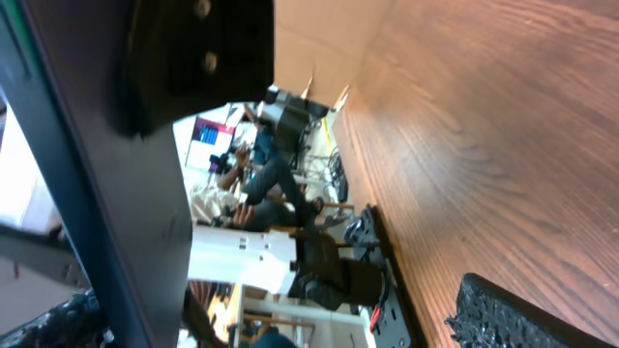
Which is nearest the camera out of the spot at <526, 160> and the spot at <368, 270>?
the spot at <526, 160>
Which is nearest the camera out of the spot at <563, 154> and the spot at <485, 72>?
the spot at <563, 154>
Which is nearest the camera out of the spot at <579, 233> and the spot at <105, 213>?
the spot at <105, 213>
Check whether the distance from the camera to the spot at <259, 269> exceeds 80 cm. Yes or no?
no
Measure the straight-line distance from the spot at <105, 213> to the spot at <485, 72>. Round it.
46 cm
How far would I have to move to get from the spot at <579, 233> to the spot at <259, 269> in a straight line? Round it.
32 cm
